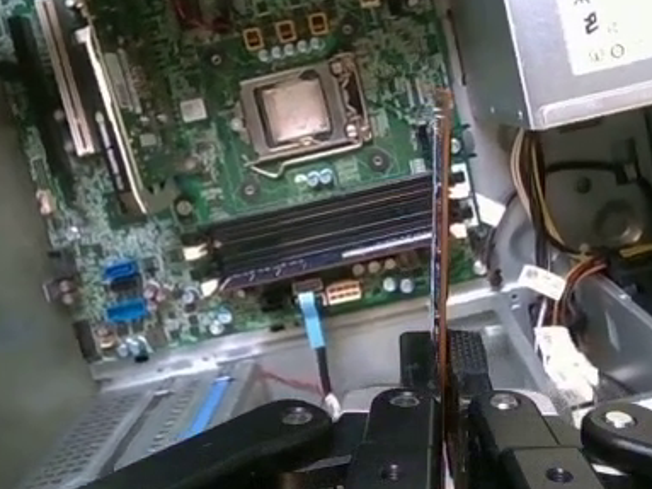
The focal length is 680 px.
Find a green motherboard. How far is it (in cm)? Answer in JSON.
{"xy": [263, 51], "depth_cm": 36.8}
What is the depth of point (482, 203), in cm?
39.1
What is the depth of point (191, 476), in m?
0.094
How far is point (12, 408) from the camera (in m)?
0.322
